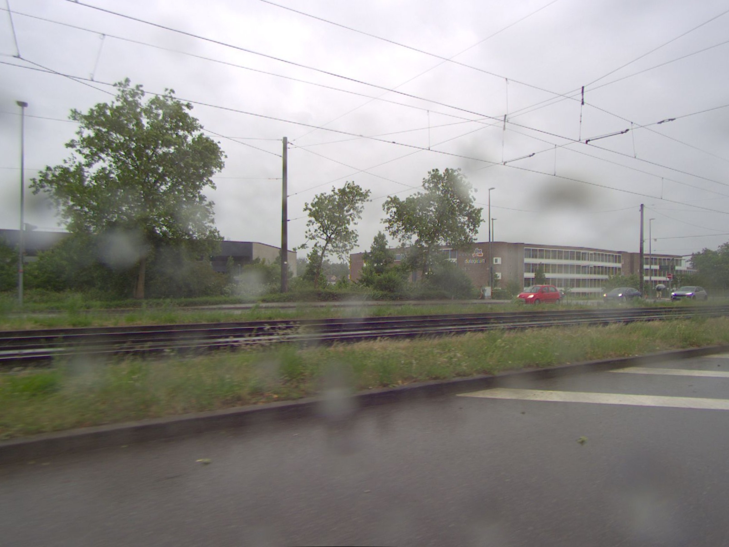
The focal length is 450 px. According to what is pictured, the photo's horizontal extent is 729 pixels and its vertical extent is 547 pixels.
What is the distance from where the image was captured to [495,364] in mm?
6630

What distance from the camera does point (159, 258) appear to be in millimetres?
32357

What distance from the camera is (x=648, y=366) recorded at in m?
7.79

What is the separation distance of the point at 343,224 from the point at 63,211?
18401 mm

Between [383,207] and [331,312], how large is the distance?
82.7 feet

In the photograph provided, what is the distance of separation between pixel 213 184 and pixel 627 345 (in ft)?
81.3

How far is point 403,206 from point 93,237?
2510cm

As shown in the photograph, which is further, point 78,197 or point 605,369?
point 78,197

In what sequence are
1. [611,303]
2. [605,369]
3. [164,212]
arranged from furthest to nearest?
[164,212] > [611,303] > [605,369]

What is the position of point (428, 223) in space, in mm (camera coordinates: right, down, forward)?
(5279, -3949, 37182)

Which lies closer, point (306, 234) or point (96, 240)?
point (96, 240)

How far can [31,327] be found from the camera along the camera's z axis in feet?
33.8

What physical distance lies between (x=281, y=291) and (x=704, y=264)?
248ft

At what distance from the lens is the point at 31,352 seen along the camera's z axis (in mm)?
7691

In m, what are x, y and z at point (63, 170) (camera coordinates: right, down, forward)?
(-17.34, -5.69, 25.13)

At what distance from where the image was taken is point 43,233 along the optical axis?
251ft

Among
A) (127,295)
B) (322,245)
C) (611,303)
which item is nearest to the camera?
(611,303)

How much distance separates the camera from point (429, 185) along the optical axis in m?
40.2

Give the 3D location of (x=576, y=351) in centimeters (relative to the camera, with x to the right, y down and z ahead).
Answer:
(359, 127, 778)

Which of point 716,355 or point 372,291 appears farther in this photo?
point 372,291

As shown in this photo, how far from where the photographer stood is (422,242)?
39.5m

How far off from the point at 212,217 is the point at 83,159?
8.03 meters

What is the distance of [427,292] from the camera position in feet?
128
